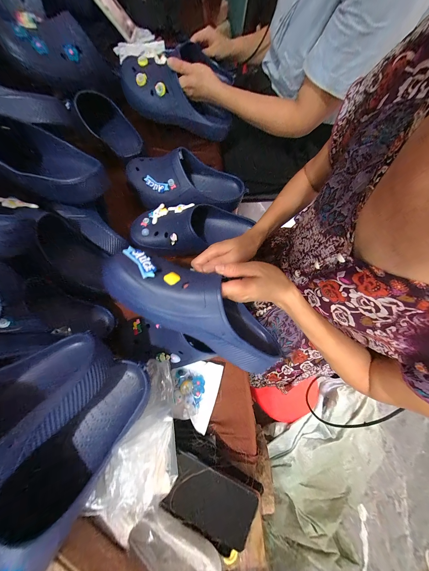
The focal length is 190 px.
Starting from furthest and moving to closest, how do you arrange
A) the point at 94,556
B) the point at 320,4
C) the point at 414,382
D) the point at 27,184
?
the point at 320,4 → the point at 27,184 → the point at 94,556 → the point at 414,382

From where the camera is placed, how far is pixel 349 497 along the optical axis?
2.406 feet

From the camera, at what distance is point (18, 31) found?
15.44 inches

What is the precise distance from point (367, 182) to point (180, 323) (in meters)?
0.277

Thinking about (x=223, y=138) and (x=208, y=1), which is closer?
(x=223, y=138)

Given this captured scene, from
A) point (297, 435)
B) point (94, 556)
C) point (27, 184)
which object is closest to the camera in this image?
point (94, 556)

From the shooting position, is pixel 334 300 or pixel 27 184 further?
pixel 27 184

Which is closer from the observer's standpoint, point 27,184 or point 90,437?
point 90,437

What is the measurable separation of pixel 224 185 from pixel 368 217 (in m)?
0.355

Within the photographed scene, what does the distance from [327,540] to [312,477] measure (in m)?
0.199

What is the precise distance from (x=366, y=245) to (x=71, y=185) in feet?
1.439

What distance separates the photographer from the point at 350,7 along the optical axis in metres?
0.336

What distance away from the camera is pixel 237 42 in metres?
0.625

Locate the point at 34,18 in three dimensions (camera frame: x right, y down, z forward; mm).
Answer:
(-376, -560, 401)

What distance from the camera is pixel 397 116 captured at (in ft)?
0.606

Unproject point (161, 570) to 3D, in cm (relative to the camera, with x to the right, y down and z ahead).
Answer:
(-7.4, 40.0, 26.9)

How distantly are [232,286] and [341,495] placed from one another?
3.410 feet

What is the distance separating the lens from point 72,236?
1.170ft

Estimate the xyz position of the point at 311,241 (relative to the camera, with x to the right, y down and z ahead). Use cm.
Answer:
(15.2, -6.9, 30.1)

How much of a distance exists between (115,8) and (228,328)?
110.3cm

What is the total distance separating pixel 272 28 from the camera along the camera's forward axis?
478 mm

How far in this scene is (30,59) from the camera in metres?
0.420

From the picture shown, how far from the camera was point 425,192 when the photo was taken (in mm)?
148
